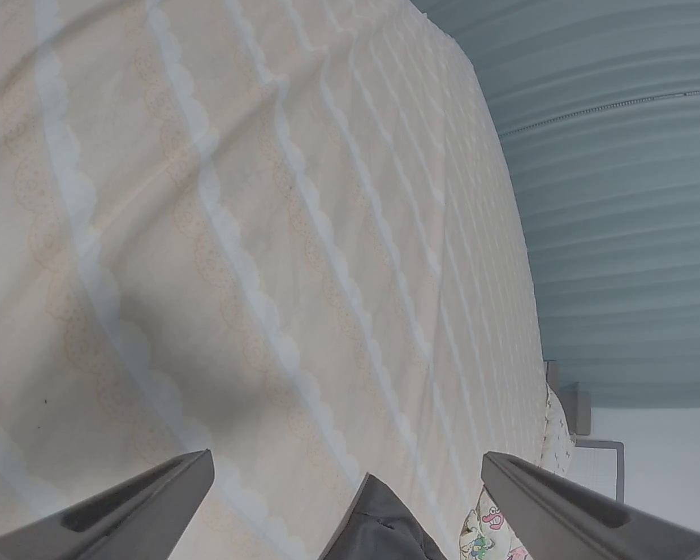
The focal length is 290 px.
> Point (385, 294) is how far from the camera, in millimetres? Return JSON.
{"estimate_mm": 268}
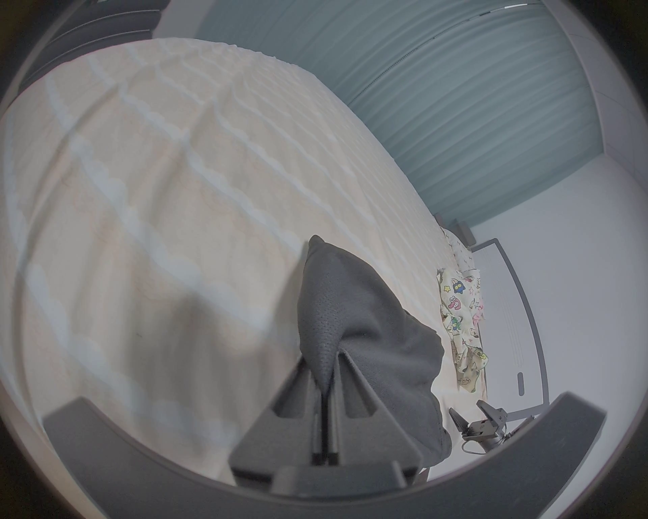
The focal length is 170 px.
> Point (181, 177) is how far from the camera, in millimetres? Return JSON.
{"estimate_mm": 103}
